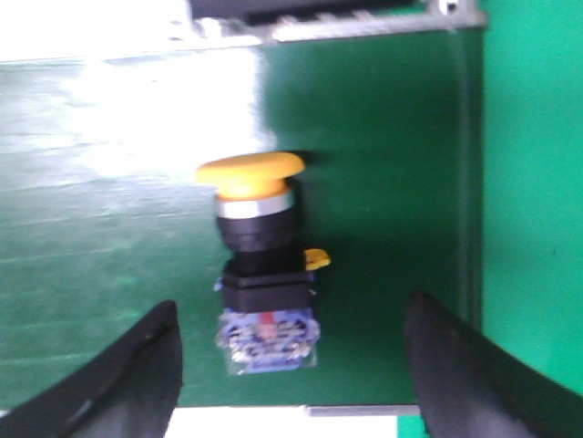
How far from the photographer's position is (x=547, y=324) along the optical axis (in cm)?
23.8

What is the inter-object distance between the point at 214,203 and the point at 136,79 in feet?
0.183

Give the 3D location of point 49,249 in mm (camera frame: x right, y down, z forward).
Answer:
(-99, 17, 187)

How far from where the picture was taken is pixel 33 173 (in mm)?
182

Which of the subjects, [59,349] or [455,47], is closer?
[455,47]

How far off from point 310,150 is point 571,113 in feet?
0.453

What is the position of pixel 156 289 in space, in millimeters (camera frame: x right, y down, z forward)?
(-56, 34, 190)

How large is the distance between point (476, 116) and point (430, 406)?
117 mm

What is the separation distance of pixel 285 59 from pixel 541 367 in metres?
0.211

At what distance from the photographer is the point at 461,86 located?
0.566 feet

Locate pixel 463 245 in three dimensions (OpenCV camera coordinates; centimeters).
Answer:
(7.1, 1.5, 18.4)

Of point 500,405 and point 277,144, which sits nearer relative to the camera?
point 500,405

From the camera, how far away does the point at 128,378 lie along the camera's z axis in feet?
0.265

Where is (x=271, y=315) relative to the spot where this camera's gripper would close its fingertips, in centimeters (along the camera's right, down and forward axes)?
(-1.0, 0.8, 5.1)

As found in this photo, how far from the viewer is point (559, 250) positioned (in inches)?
9.04

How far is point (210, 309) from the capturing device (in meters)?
0.191

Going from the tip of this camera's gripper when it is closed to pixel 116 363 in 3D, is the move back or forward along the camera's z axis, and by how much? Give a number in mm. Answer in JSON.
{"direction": "back", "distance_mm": 34}

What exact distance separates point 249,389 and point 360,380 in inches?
1.91

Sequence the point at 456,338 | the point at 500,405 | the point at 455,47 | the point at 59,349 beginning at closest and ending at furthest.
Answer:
the point at 500,405
the point at 456,338
the point at 455,47
the point at 59,349

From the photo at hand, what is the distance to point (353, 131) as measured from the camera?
0.578 feet

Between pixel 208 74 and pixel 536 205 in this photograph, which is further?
pixel 536 205

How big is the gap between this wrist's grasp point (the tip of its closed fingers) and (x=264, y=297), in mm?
48

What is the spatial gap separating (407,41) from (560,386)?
134 millimetres

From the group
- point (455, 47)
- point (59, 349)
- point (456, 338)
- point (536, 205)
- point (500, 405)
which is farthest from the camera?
point (536, 205)

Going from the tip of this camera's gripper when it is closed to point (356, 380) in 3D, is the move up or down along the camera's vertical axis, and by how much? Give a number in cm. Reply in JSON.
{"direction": "down", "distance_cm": 4.2}

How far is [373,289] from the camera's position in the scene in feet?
0.616

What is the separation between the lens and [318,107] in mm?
175
